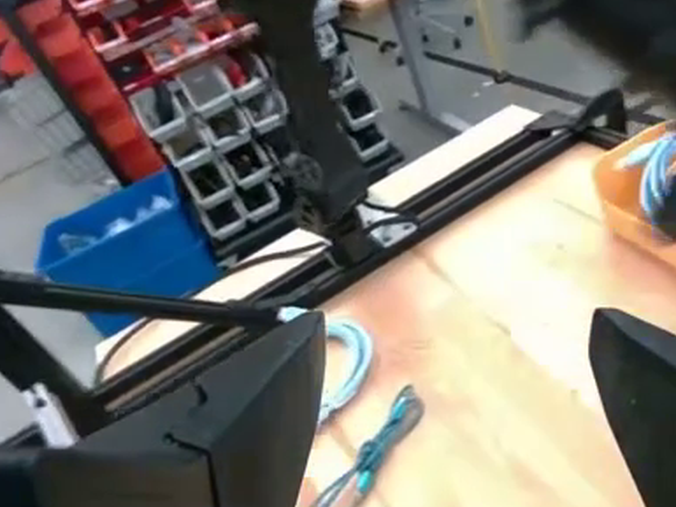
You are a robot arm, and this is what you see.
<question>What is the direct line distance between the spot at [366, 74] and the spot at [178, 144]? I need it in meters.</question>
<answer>1.8 m</answer>
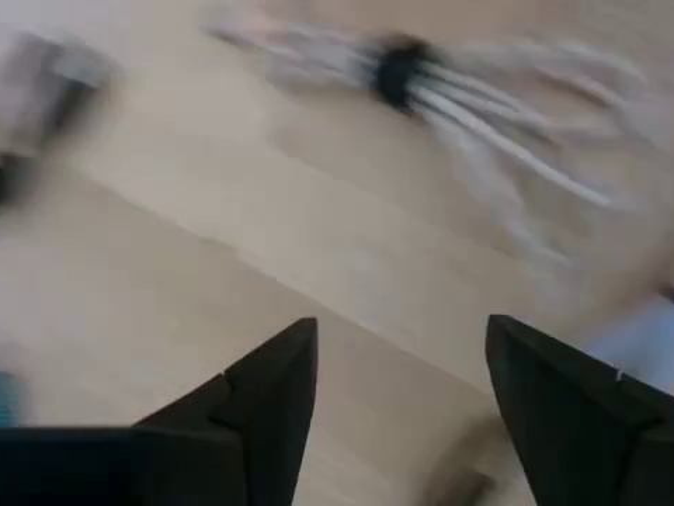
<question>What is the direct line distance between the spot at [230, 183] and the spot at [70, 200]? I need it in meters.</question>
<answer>0.1 m</answer>
